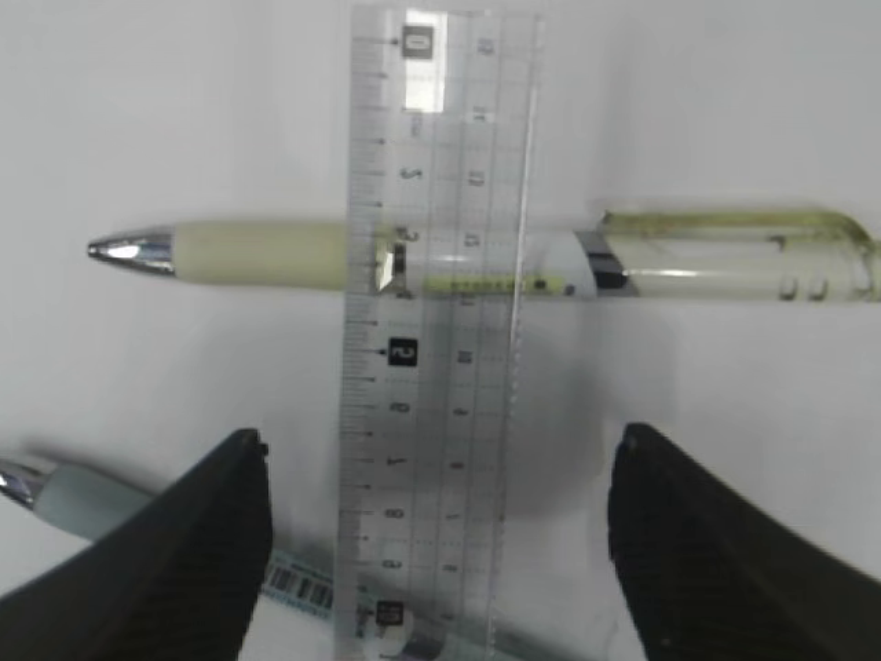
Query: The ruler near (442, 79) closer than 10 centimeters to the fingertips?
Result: yes
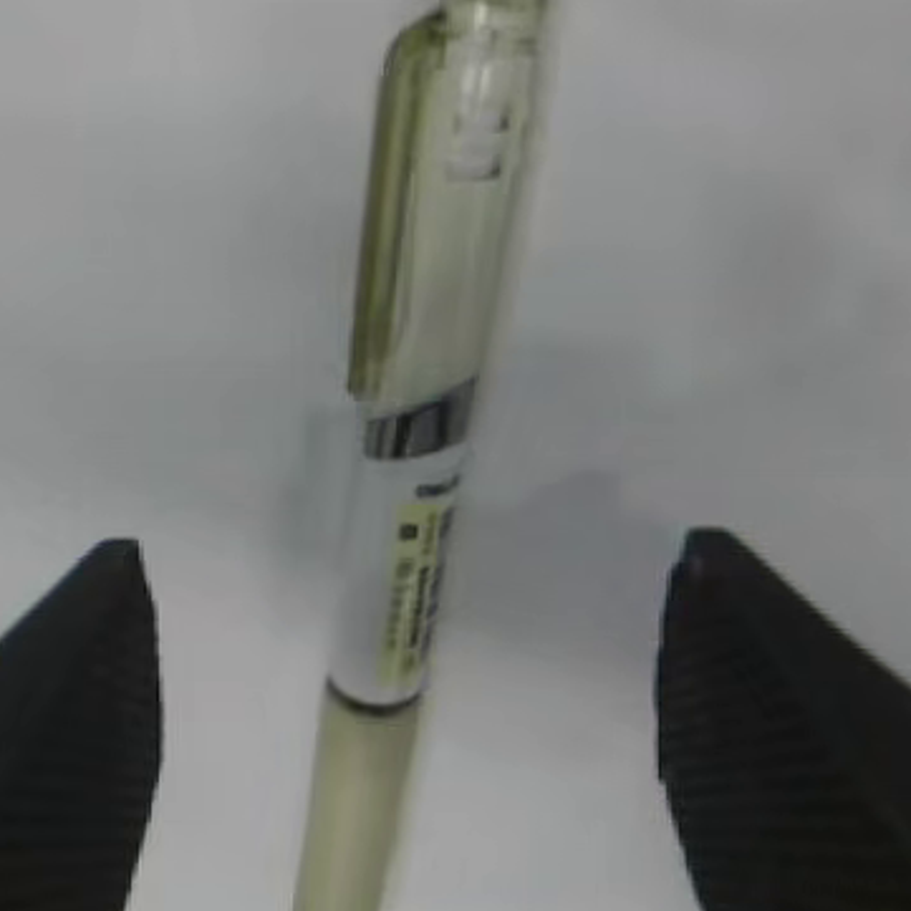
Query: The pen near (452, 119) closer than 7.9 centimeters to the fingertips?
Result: yes
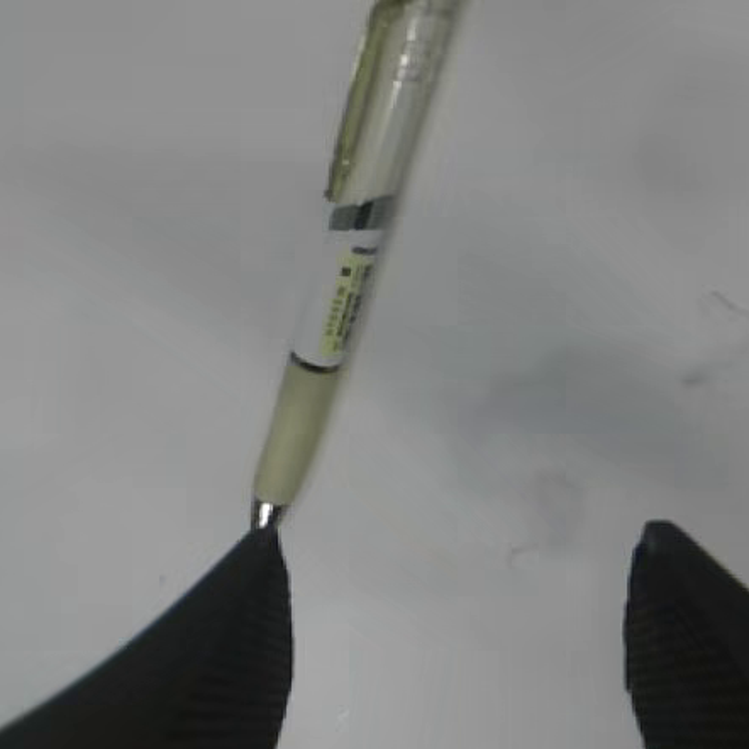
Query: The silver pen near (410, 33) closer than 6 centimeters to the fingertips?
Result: no
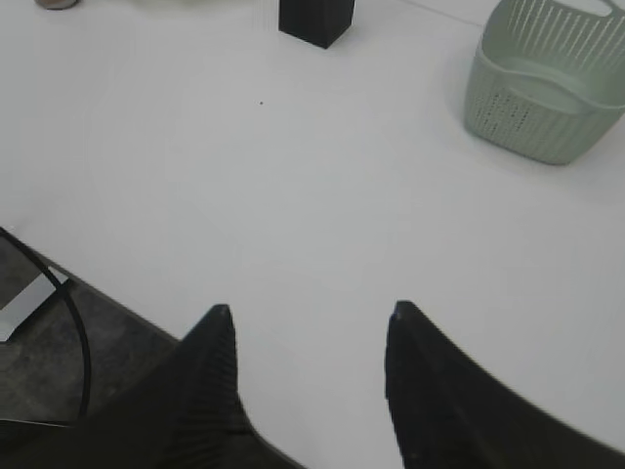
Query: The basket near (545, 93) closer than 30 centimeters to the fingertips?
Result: no
